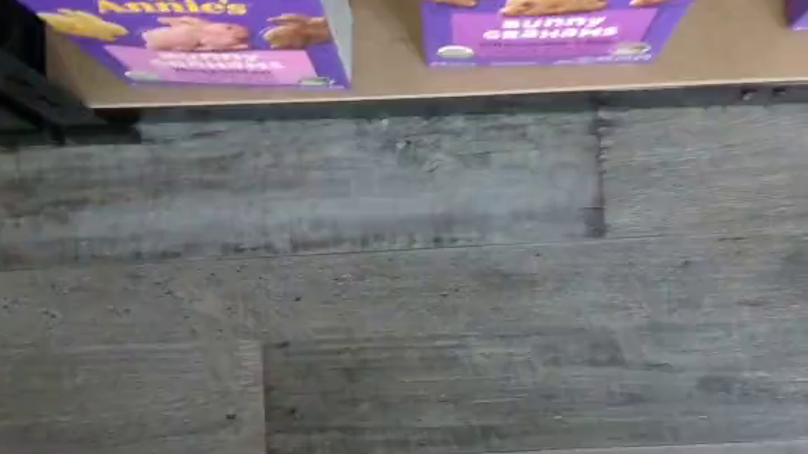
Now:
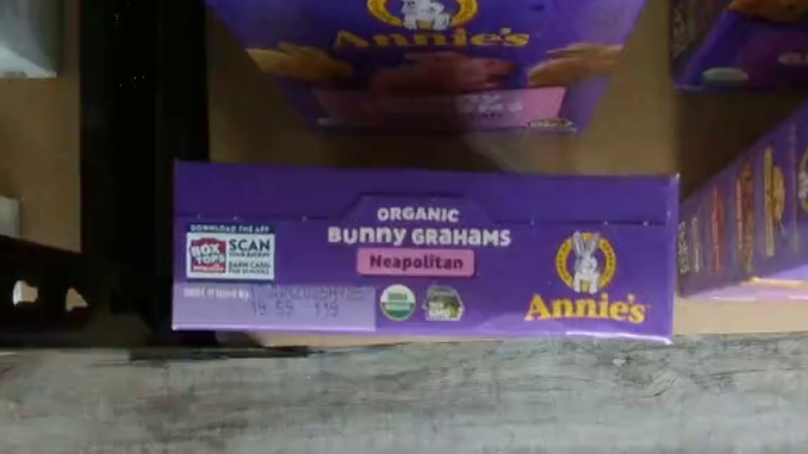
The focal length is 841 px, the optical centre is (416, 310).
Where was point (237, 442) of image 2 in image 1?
[79, 216]
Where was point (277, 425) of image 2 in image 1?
[115, 201]
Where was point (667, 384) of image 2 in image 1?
[438, 163]
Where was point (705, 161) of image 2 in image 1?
out of view
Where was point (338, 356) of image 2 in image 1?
[166, 143]
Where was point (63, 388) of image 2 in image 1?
out of view
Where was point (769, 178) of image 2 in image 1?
out of view
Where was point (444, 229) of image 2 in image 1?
out of view
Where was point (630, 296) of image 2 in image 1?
out of view
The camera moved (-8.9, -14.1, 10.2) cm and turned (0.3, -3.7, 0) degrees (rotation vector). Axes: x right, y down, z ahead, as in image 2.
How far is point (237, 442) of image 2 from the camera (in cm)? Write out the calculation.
In image 1: (79, 216)
Lens distortion: small
With the camera's turn undone = (79, 216) rotated by (-0.3, 3.7, 0) degrees = (141, 223)
Shift in y = 223 - 442 = -219 px
Pixels from centre = 223 - 310 = -87 px
Depth = (focal length * move down - pixels from centre * move ahead) / shift = (841 * (-14.1) - (-87) * 10.2) / (-219) = (-11858.1 - (-887.4)) / (-219) = -10970.7 / (-219) = 50.1 cm
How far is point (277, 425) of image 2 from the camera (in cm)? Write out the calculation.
In image 1: (115, 201)
Lens distortion: small
With the camera's turn undone = (115, 201) rotated by (-0.3, 3.7, 0) degrees = (175, 208)
Shift in y = 208 - 425 = -217 px
Pixels from centre = 208 - 310 = -102 px
Depth = (focal length * move down - pixels from centre * move ahead) / shift = (841 * (-14.1) - (-102) * 10.2) / (-217) = (-11858.1 - (-1040.4)) / (-217) = -10817.7 / (-217) = 49.9 cm
